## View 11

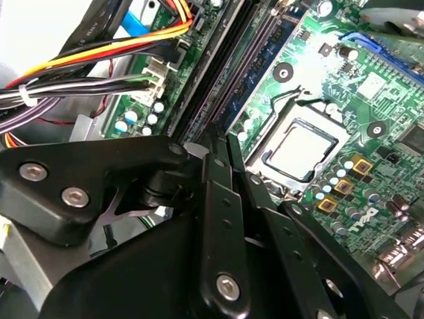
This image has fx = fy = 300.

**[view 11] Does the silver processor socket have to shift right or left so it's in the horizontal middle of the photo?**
Left.

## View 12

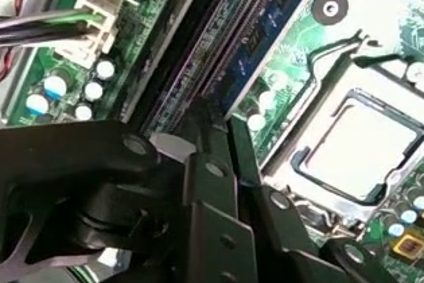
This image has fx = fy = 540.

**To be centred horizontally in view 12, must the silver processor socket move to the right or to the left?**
Left.

